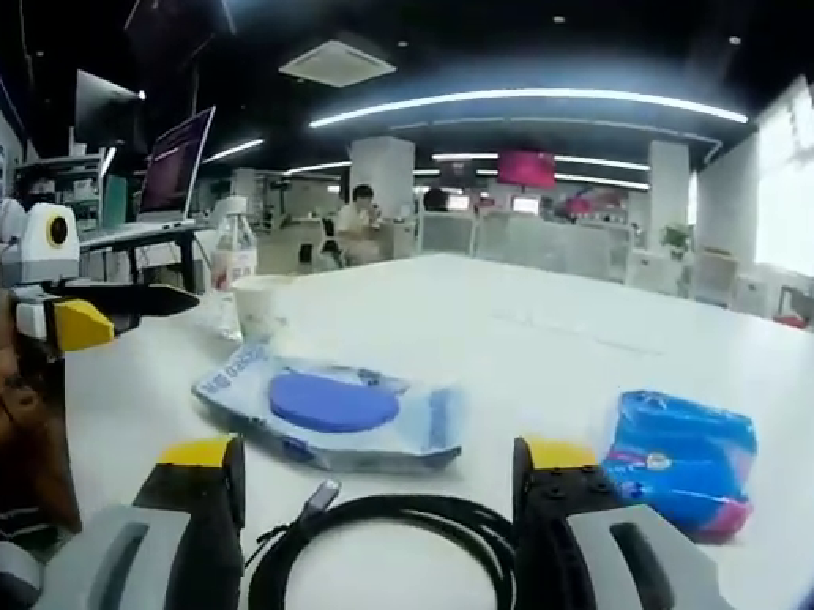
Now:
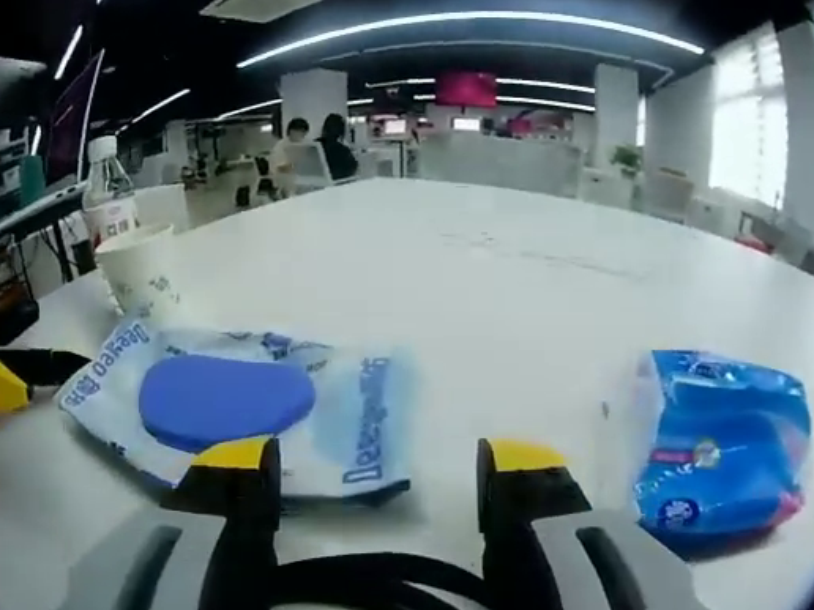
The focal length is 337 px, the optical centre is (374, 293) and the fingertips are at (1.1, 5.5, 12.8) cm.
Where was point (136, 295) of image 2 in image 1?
[261, 326]
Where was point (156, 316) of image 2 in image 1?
[274, 343]
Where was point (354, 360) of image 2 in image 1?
[426, 389]
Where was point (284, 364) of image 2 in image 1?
[376, 389]
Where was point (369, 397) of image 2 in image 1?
[435, 411]
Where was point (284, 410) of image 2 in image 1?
[378, 414]
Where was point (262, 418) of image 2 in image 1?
[362, 417]
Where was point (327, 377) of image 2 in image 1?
[407, 398]
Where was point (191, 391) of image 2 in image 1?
[310, 395]
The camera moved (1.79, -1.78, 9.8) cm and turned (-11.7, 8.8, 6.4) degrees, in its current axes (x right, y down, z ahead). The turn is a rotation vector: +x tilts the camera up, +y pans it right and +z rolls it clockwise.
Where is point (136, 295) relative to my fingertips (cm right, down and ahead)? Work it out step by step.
In image 1: (261, 326)
Lens distortion: too large to triangulate
Estimated depth ≈ 21.0 cm
Right of the camera ≈ -18.2 cm
Down from the camera ≈ 0.2 cm
From the fingertips = (right, down, depth) − fingertips = (-18.2, 0.2, 21.0) − (1.1, 5.5, 12.8) = (-19.3, -5.3, 8.2) cm
Would closing now pinch that exact spot? no
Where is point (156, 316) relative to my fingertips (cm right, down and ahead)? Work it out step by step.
In image 1: (274, 343)
Lens distortion: too large to triangulate
Estimated depth ≈ 22.6 cm
Right of the camera ≈ -17.3 cm
Down from the camera ≈ 1.8 cm
From the fingertips = (right, down, depth) − fingertips = (-17.3, 1.8, 22.6) − (1.1, 5.5, 12.8) = (-18.4, -3.7, 9.8) cm
Would closing now pinch that exact spot? no
